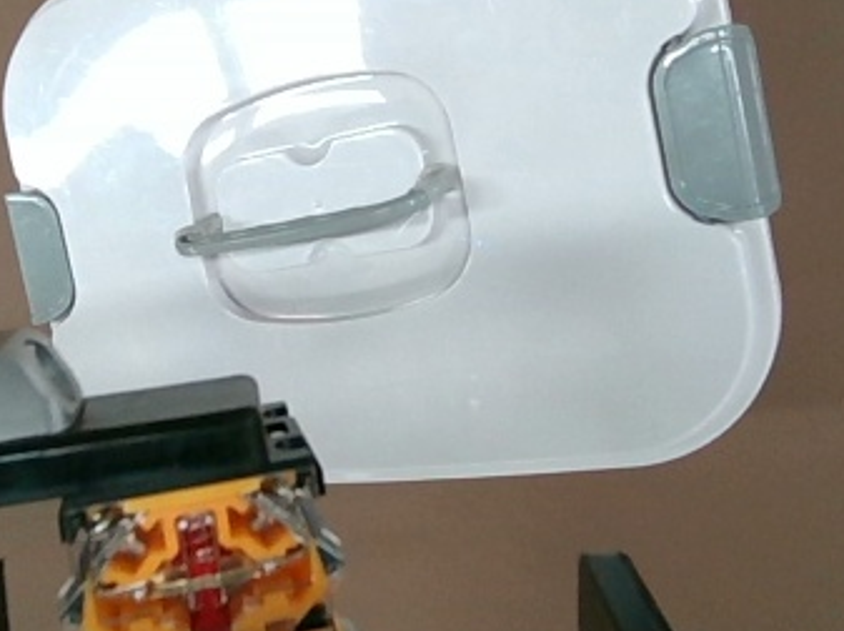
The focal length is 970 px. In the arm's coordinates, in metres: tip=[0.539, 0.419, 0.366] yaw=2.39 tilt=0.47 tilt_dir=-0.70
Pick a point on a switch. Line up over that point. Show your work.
Switch: pixel (194, 584)
Going straight down, the gripper lands at: (292, 574)
Offset right in the picture ≈ -0.012 m
Offset up in the picture ≈ 0.001 m
Picture right, in the arm's axes = (cos(yaw), sin(yaw)) = (cos(2.39), sin(2.39)) = (-0.731, 0.683)
Picture up, in the arm's axes = (-sin(yaw), cos(yaw)) = (-0.683, -0.731)
Move = offset right · picture right + offset up · picture up = -0.012 · (-0.731, 0.683) + 0.001 · (-0.683, -0.731) = (0.008, -0.009) m
Target = tip + move = (0.539, 0.419) + (0.008, -0.009) = (0.547, 0.410) m
Length of the move = √(0.008² + (-0.009)²) = 0.012 m
Already lined up (within 0.02 m)? 0.012 < 0.02, so yes
